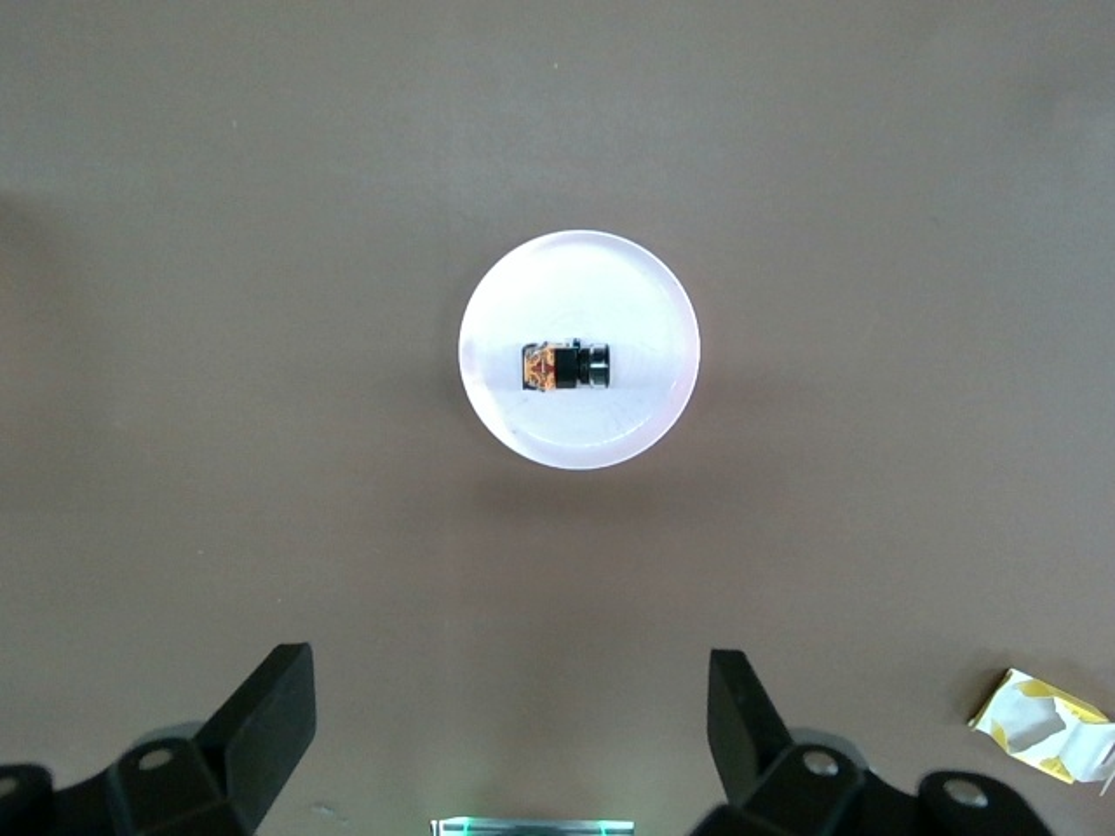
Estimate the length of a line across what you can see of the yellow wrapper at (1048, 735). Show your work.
True size ≈ 7.5 cm
Edge pixels: (1032, 767), (1069, 694)
Size in the image = √((1069 − 1032)² + (767 − 694)²) = 82 px
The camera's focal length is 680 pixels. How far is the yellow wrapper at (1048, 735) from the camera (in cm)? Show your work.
Distance from the camera = focal length × true size / size in the image = 680 × 7.5 / 82 = 62.2 cm
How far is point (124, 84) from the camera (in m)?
0.483
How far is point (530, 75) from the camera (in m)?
0.483
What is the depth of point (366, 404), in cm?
54.3
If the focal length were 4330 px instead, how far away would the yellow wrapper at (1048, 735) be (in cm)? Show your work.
Distance from the camera = focal length × true size / size in the image = 4330 × 7.5 / 82 = 396.0 cm
